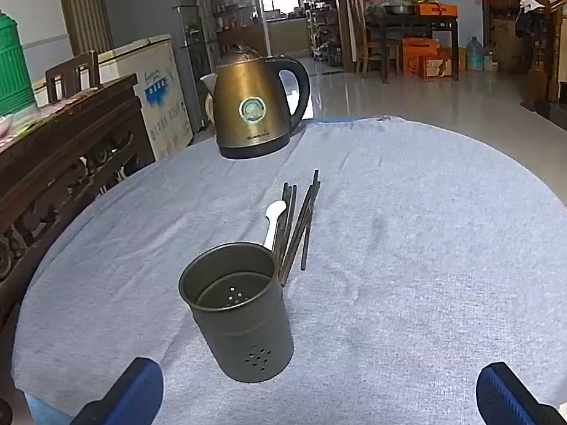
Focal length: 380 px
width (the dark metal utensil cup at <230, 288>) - 2.8 inches
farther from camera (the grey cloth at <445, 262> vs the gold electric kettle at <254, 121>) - the gold electric kettle
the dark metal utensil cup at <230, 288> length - 4.8 inches
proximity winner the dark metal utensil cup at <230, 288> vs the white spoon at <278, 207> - the dark metal utensil cup
